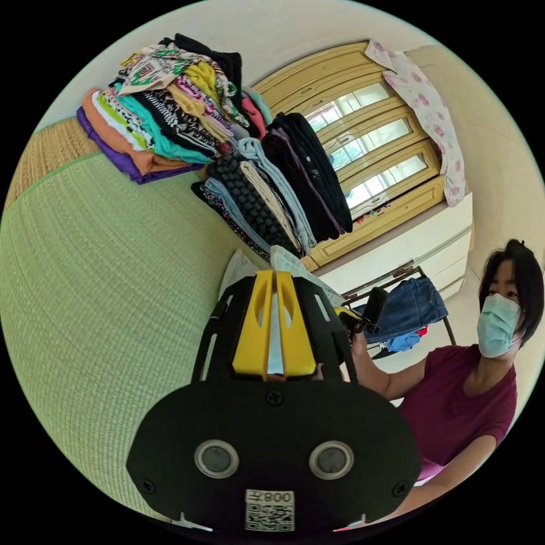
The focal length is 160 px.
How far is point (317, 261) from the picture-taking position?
2.380 metres

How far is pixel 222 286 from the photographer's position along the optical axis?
17.44 inches

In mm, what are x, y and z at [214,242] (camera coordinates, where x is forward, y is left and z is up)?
(505, 201, 121)

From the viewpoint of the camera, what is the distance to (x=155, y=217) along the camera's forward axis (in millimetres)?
341

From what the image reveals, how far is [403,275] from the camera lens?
127.9 centimetres

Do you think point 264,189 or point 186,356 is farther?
point 264,189

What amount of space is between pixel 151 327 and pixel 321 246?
2089mm

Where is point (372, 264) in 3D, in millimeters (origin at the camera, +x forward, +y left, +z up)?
(2043, -1389, 193)

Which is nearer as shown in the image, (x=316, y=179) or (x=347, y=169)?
(x=316, y=179)

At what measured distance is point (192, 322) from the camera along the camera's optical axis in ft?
1.069

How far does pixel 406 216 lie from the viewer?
1614 millimetres

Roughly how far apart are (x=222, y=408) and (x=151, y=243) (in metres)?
0.405

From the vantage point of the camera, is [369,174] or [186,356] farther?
[369,174]

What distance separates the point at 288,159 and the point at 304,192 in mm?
133

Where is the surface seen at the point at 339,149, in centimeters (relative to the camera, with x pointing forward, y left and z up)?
(129.7, -68.6, 138.0)

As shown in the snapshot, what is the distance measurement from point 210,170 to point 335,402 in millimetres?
661

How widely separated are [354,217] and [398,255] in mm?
922

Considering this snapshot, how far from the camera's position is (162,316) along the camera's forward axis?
0.900 ft

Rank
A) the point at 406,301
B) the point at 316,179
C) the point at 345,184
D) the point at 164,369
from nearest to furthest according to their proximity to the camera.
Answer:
the point at 164,369 → the point at 316,179 → the point at 406,301 → the point at 345,184

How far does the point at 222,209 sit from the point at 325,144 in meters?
1.517

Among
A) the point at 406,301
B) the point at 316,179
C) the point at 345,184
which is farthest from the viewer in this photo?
the point at 345,184

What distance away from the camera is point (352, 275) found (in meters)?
2.204

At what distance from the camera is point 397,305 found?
117.8 centimetres
